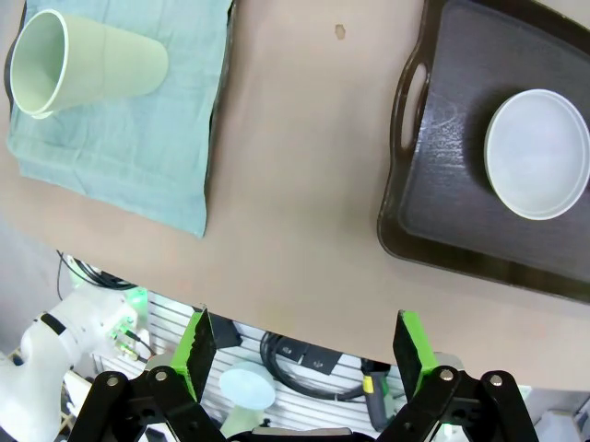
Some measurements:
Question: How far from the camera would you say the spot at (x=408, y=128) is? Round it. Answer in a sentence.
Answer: It's about 30 centimeters away.

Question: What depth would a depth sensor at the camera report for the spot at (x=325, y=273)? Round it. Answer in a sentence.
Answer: I'd estimate 37 centimeters.

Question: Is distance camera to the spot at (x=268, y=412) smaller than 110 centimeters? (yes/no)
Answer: Yes.

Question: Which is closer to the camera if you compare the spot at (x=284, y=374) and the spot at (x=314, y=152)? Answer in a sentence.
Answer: The spot at (x=314, y=152) is nearer.

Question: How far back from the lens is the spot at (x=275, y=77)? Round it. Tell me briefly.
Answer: 31 centimeters, roughly.

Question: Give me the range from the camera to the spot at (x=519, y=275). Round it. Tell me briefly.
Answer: 31 centimeters or so.

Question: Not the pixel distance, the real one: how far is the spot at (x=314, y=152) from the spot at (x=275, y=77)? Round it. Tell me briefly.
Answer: 9 centimeters

